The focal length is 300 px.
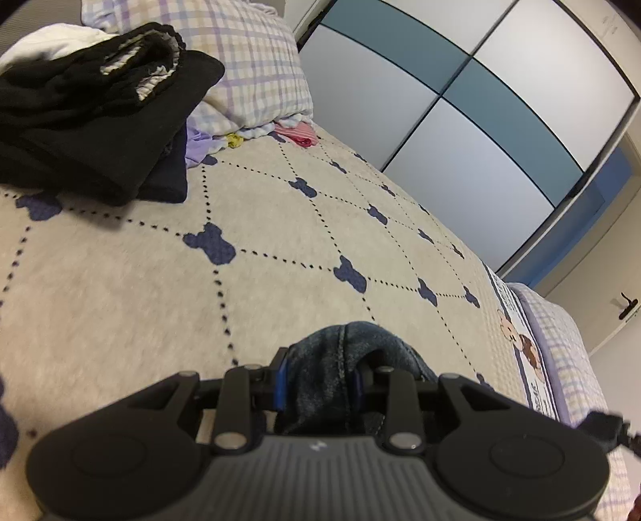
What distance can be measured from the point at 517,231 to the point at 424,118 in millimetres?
785

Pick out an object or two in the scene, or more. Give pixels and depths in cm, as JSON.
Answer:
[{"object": "checked pillow", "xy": [248, 68], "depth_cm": 48.6}, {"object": "denim garment", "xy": [341, 361], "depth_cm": 12.8}, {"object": "wardrobe", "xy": [461, 120], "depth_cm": 120.9}, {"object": "bed cover", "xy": [120, 301], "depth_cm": 20.7}]

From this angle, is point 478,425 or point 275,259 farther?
point 275,259

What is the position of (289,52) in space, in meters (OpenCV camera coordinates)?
(-0.076, -0.621, 0.629)

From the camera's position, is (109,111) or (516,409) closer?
(516,409)

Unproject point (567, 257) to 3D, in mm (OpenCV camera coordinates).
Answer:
(2199, -229, 1950)

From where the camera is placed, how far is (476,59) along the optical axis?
1017mm

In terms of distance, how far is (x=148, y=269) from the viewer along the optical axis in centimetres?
24.4

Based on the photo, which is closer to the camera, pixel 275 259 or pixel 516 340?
pixel 275 259

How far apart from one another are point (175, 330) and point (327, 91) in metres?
1.537

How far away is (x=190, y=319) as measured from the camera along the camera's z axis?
23.9 centimetres

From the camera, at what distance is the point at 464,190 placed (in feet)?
4.485

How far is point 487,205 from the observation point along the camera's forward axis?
136.0 centimetres

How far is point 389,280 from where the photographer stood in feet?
1.620

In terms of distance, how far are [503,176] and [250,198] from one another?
1.411 m

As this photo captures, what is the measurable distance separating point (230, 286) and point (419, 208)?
2.886 ft

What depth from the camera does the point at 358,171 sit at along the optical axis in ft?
2.894

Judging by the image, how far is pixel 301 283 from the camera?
0.357 metres
